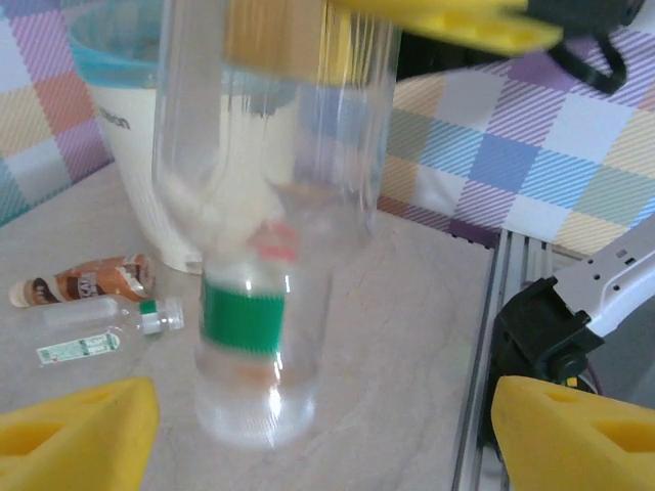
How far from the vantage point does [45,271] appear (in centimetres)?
55.4

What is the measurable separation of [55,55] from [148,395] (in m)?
0.74

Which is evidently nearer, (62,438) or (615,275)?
(62,438)

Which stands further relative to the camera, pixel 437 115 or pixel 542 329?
pixel 437 115

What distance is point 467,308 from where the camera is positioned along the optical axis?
582mm

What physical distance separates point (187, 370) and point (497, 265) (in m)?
0.50

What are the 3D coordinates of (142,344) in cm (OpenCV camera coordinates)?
(-21.7, 11.8, 48.6)

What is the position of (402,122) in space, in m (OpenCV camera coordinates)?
(0.140, -0.216, 0.694)

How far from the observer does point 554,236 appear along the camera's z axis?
27.75 inches

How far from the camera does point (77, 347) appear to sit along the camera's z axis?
0.43 meters

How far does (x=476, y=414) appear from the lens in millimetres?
460

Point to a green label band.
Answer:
(243, 322)

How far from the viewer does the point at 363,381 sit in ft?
1.57

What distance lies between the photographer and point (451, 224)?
2.538ft

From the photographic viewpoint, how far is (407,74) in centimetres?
17.6

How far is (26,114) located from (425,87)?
62.6 cm

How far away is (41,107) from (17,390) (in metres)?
0.44

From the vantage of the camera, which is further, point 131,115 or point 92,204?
point 92,204
